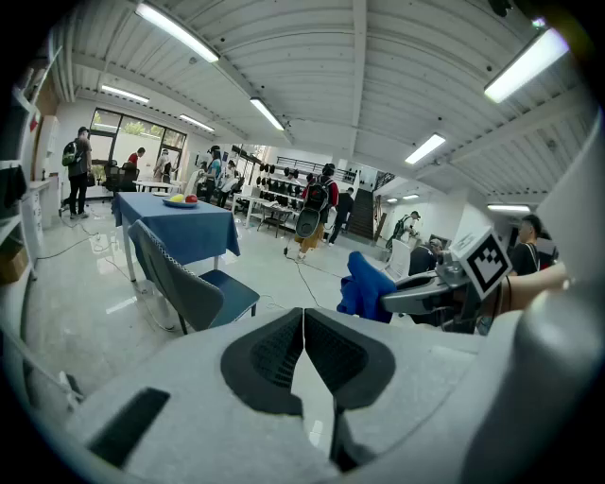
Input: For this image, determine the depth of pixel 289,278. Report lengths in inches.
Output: Depth: 71.0 inches.
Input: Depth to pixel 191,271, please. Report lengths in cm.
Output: 130.0 centimeters or so.
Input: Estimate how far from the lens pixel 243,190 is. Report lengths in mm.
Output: 3382 millimeters from the camera.
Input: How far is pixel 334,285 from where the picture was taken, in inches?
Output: 74.1 inches.
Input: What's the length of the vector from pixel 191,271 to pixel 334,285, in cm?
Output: Close to 176.0 centimeters.
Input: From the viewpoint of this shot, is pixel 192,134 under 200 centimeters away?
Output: No.
